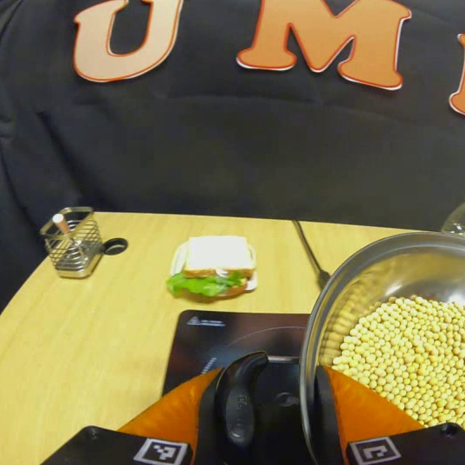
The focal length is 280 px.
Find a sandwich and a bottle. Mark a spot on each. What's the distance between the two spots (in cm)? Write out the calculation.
Sandwich: at (220, 264), depth ≈ 39.8 cm
Bottle: at (462, 223), depth ≈ 32.5 cm
Gap in the image plane ≈ 35.6 cm
Depth gap = 39.8 - 32.5 = 7.3 cm
Total distance = √(gap in the image plane² + depth gap²) = √(35.6² + 7.3²) = 36.3 cm
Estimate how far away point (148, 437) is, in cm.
6.5
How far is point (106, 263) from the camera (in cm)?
43.8
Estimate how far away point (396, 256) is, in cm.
19.2
